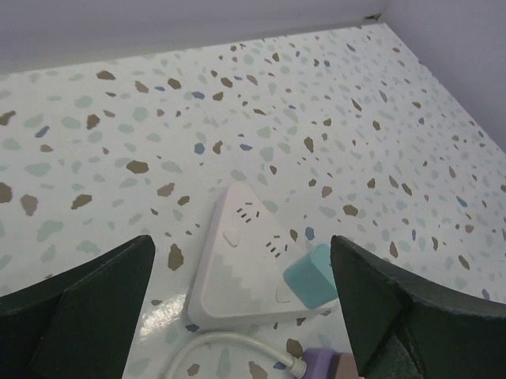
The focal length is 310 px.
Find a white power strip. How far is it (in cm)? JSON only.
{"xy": [239, 287], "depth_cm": 25.1}
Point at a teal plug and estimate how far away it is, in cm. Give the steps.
Location: (310, 276)
Opposite edges: (302, 257), (333, 299)
Size in pixels = sqrt((333 - 302)^2 + (299 - 257)^2) = 52 px
Actual size: about 4.1 cm
Distance from the camera = focal length * actual size / size in pixels = 310 * 4.1 / 52 = 24.4 cm
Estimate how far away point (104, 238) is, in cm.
27.3
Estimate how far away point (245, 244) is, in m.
0.277
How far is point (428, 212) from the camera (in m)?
0.427
